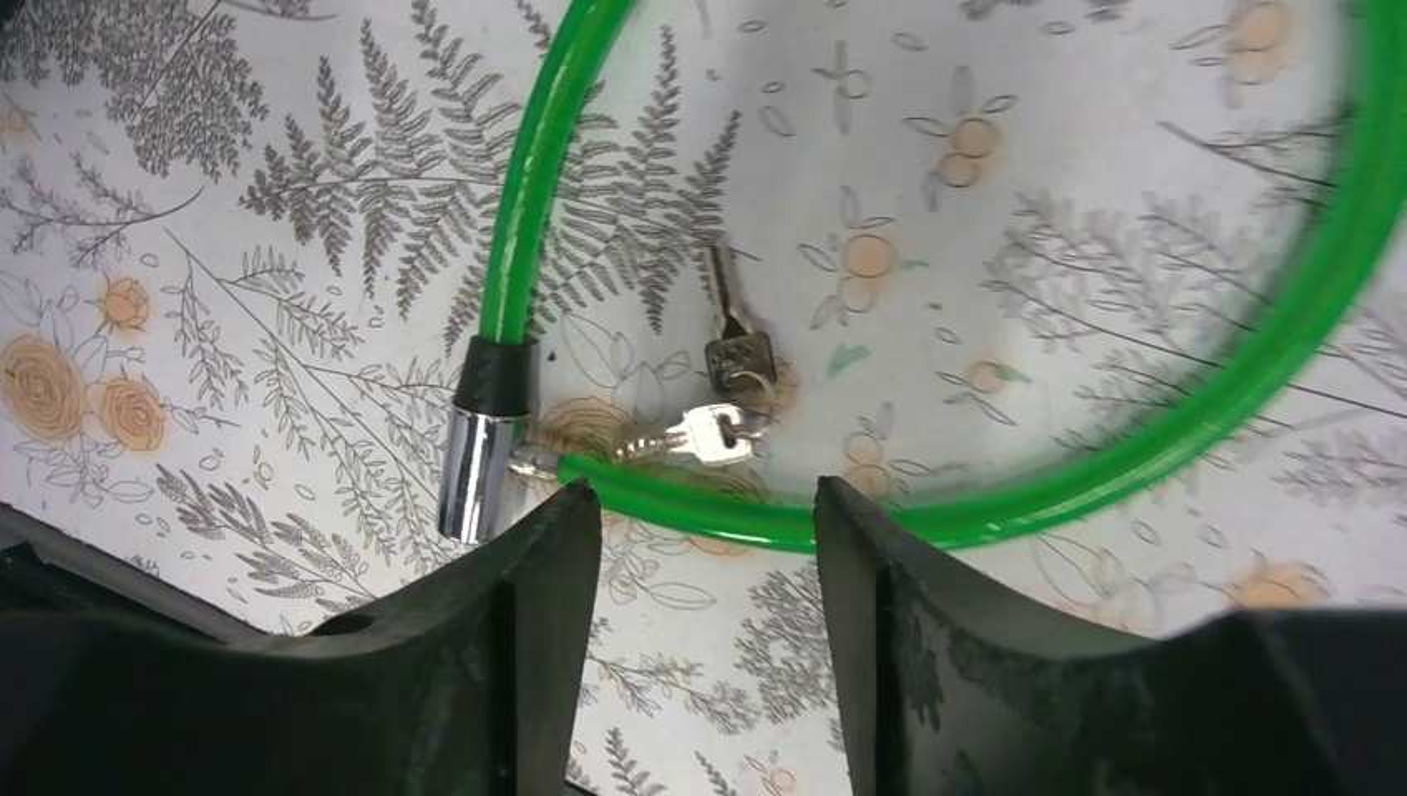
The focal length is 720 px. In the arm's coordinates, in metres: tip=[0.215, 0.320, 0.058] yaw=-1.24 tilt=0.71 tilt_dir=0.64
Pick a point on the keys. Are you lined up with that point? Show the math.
Keys: pixel (739, 359)
Where the gripper would land if it went straight down: (756, 433)
Gap right in the picture ≈ -0.005 m
Gap up in the picture ≈ 0.021 m
Picture right, in the arm's axes = (cos(yaw), sin(yaw)) = (cos(-1.24), sin(-1.24)) = (0.325, -0.946)
Picture up, in the arm's axes = (-sin(yaw), cos(yaw)) = (0.946, 0.325)
Move = gap right × picture right + gap up × picture up = -0.005 × (0.325, -0.946) + 0.021 × (0.946, 0.325) = (0.018, 0.012) m
Goal = tip + move = (0.215, 0.320) + (0.018, 0.012) = (0.233, 0.332) m
Distance to move = √(0.018² + 0.012²) = 0.022 m
Lined up (within 0.02 m)? 0.022 ≥ 0.02, so no
